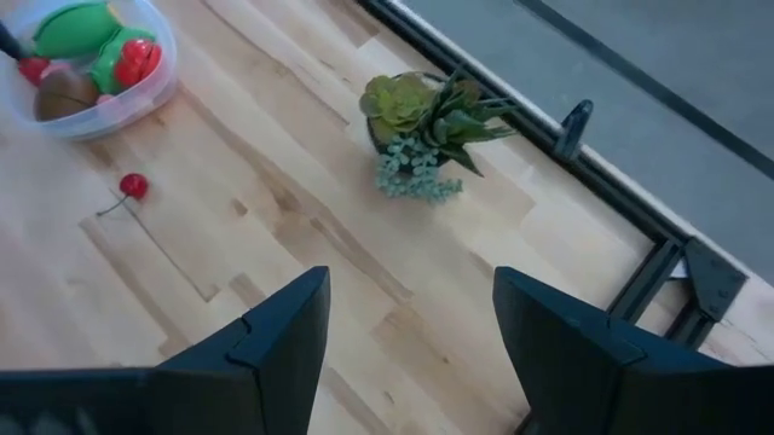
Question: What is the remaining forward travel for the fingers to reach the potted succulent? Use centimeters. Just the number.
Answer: 25.7

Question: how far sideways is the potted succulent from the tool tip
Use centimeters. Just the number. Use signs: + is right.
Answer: 2.7

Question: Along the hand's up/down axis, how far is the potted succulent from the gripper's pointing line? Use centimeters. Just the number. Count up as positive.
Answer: 2.1

